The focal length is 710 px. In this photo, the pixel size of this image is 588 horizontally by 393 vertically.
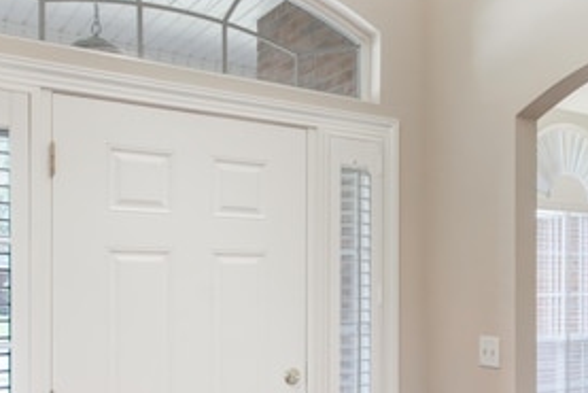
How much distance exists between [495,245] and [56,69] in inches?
66.4

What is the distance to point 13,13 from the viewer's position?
2.63 metres

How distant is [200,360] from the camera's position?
2.69 meters

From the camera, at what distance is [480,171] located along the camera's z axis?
2921 mm

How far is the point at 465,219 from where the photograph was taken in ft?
9.73

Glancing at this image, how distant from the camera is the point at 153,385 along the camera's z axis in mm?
2607

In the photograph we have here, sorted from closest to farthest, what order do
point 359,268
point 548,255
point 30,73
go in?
point 30,73 < point 359,268 < point 548,255

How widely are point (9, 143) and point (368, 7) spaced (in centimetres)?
153

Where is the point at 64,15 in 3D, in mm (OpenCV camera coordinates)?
(-747, -593, 2696)

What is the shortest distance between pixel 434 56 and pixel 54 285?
6.09 ft

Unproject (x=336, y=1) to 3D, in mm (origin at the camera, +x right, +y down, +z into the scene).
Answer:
(193, -801, 3106)

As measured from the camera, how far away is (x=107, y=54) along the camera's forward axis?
8.80 feet

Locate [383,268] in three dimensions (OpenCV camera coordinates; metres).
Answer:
(0.39, 0.31, 3.04)

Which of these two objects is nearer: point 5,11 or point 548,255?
point 5,11

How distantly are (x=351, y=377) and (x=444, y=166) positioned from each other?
39.4 inches

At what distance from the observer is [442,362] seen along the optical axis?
3025mm

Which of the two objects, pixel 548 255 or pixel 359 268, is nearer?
pixel 359 268

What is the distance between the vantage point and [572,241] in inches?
215

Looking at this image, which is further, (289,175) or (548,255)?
(548,255)

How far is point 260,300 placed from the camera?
2801 millimetres

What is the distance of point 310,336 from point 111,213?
88 centimetres

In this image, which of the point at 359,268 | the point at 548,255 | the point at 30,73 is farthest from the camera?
the point at 548,255

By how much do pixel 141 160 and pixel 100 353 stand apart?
683 mm
